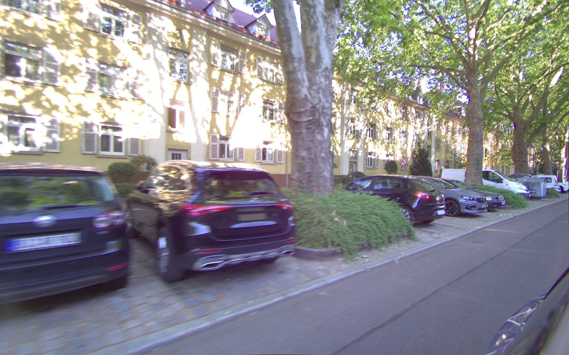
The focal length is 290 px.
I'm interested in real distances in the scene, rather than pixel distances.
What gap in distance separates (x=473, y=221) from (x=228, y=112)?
49.4 ft

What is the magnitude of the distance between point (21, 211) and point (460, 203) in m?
12.2

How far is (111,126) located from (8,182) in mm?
14132

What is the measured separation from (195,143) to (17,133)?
806 centimetres

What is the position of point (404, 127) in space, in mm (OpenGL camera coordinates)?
(14623, 5317, -34824)

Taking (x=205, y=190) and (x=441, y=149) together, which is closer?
(x=205, y=190)

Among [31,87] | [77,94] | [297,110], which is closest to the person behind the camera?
[297,110]

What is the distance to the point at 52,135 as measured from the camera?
44.0 ft

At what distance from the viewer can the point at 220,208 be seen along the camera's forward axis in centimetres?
367

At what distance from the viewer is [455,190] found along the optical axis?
1107 centimetres

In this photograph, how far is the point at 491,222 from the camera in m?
9.67

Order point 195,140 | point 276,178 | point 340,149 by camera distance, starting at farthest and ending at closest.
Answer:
point 340,149 → point 195,140 → point 276,178

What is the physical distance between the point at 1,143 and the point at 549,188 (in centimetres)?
3475

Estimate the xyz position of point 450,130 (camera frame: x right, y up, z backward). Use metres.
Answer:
(25.30, 6.31, -43.85)

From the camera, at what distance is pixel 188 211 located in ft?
11.9

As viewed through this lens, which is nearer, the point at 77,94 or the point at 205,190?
the point at 205,190

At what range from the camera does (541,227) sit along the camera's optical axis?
8.81 metres

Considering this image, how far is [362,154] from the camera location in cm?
2904

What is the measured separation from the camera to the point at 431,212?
8.16 meters

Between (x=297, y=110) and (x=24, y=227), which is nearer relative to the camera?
(x=24, y=227)

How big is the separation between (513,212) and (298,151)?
34.6 feet

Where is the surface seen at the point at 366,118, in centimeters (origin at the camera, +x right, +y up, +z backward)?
(864, 542, -2969)

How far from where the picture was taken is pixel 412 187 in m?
8.41
